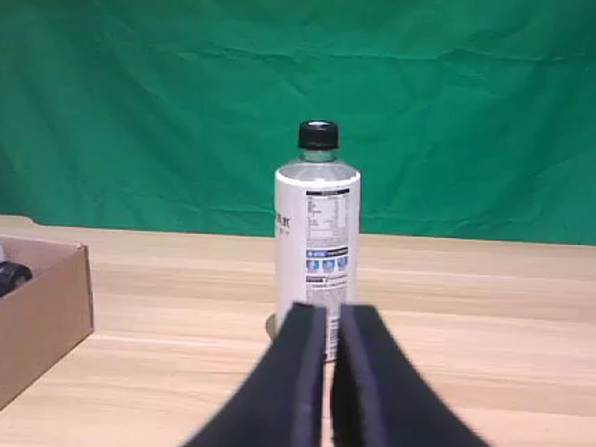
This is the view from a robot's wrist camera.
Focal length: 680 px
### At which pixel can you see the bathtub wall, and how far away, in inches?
I can't spot any bathtub wall.

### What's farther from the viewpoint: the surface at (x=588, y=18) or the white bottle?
Probably the surface at (x=588, y=18).

